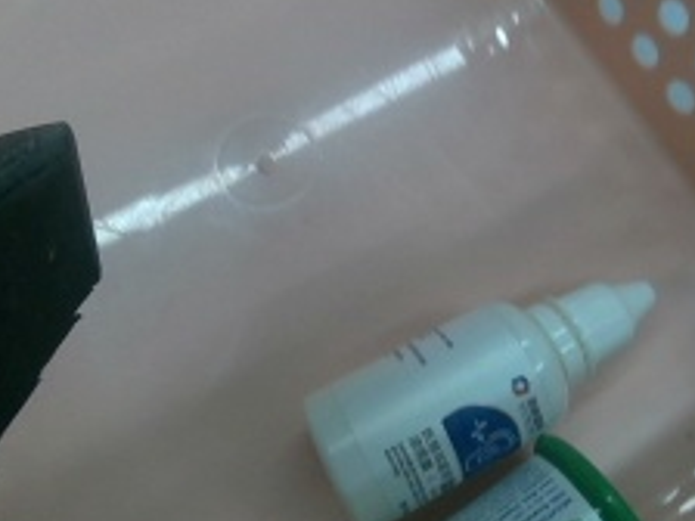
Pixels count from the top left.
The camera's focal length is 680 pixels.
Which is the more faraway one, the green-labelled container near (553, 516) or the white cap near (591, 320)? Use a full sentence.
Of the green-labelled container near (553, 516) and the white cap near (591, 320), the camera is farther from the white cap.
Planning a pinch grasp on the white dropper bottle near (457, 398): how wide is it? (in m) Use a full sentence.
The estimated width of the white dropper bottle near (457, 398) is 0.030m.
